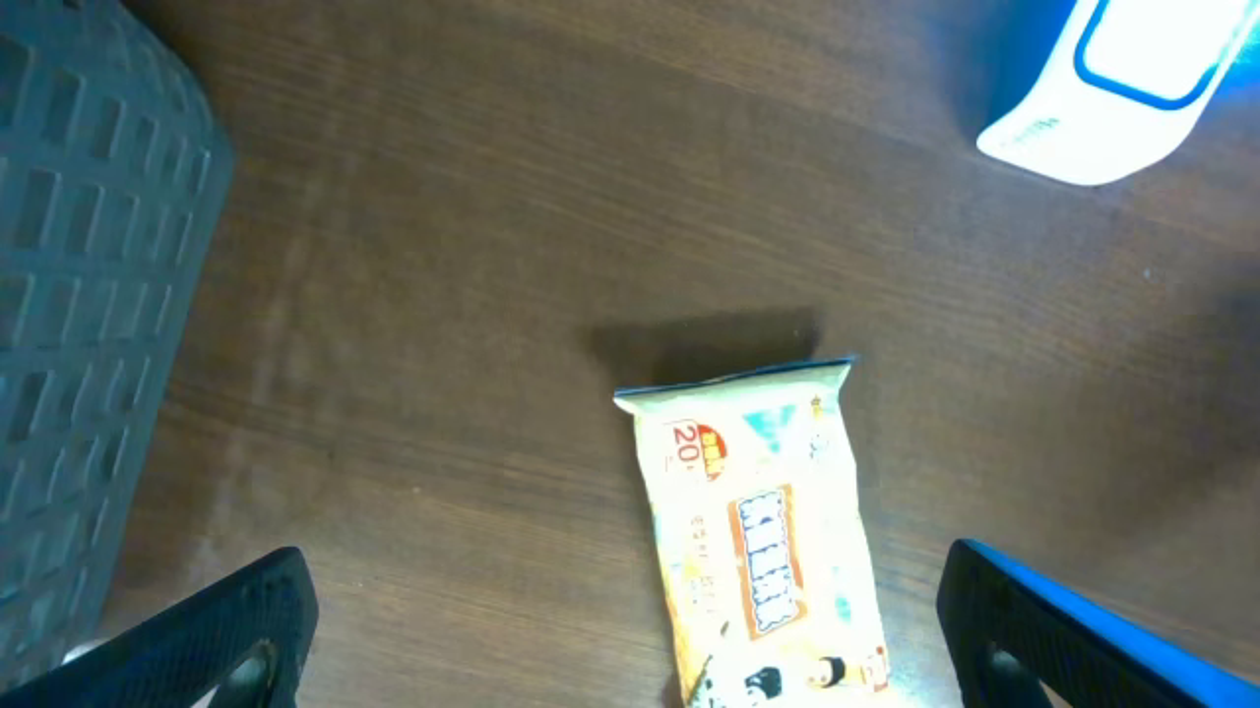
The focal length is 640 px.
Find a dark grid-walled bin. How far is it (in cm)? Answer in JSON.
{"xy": [115, 154], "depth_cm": 24.1}
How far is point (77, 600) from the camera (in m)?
0.32
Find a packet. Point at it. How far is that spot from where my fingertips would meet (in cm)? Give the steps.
Where the fingertips would meet: at (625, 581), depth ≈ 9.5 cm
Packet: at (741, 441), depth ≈ 34.7 cm
Forward = object depth − fingertip depth = 34.7 − 9.5 = 25.2 cm
Right of the fingertips ≈ 6.0 cm
Down from the fingertips ≈ 1.3 cm
Straight-line distance = √(forward² + right² + down²) = √(25.2² + 6.0² + 1.3²) = 25.9 cm
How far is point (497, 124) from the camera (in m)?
0.37
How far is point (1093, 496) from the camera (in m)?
0.41
